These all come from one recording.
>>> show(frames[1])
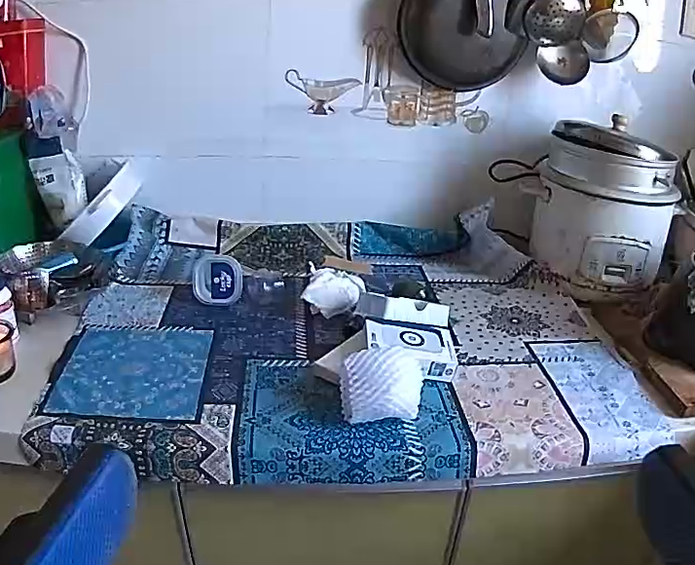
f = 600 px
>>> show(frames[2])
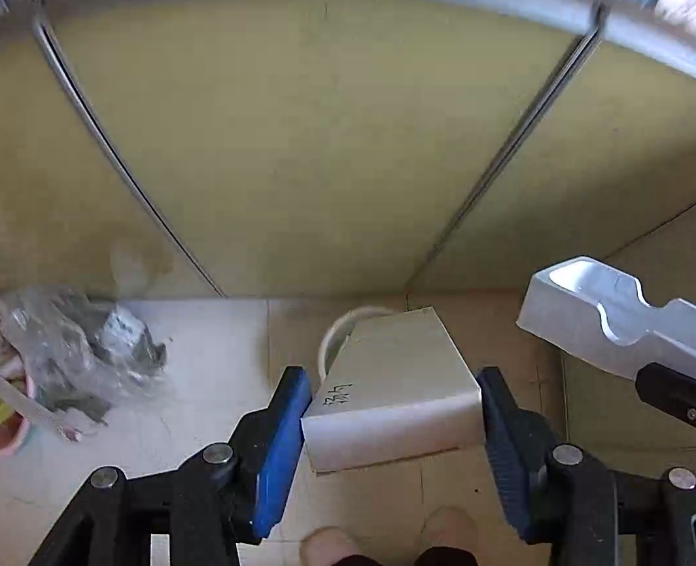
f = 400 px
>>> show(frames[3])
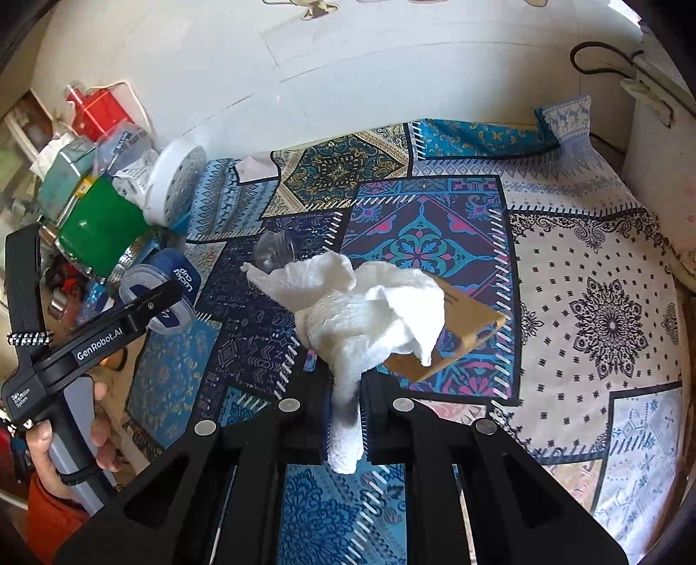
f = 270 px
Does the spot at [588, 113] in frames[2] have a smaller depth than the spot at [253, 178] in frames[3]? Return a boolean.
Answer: True
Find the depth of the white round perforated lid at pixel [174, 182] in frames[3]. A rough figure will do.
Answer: 389 millimeters.
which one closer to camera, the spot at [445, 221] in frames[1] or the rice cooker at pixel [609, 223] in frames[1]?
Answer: The rice cooker at pixel [609, 223] in frames[1].
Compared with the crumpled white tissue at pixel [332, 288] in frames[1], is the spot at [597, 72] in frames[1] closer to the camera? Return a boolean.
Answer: False
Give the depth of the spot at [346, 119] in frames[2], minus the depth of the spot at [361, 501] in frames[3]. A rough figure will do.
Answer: 139 millimeters.
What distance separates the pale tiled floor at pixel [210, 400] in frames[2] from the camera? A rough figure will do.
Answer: 729 millimeters.
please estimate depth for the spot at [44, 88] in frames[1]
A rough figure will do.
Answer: 900 millimeters.
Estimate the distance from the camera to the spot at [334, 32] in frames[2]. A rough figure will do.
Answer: 216 millimeters.
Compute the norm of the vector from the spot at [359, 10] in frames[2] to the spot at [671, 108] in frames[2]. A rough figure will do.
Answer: 289 millimeters.
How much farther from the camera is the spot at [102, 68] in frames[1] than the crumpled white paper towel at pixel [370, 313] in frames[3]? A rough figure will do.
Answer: 843 millimeters.
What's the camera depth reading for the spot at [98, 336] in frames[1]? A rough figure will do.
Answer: 771 millimeters.
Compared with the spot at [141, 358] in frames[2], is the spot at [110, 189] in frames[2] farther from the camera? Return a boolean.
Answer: False
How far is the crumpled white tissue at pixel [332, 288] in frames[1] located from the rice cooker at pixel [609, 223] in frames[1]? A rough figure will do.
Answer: 436 millimeters.
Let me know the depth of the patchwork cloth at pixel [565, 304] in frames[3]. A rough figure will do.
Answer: 181 millimeters.
